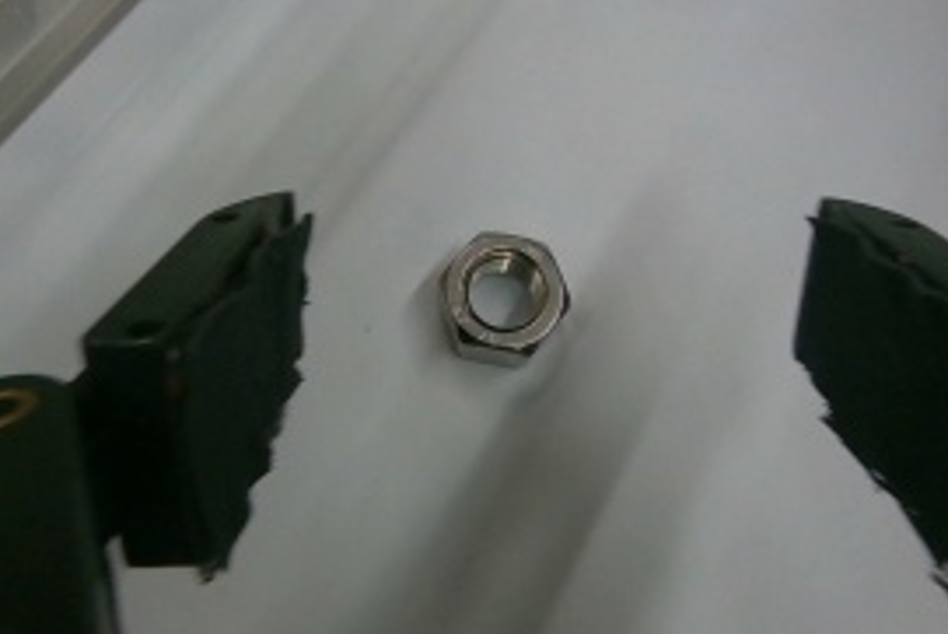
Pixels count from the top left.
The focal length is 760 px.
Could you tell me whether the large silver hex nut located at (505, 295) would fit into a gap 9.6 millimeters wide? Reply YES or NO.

NO

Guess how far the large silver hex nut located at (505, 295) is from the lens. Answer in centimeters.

14 centimeters

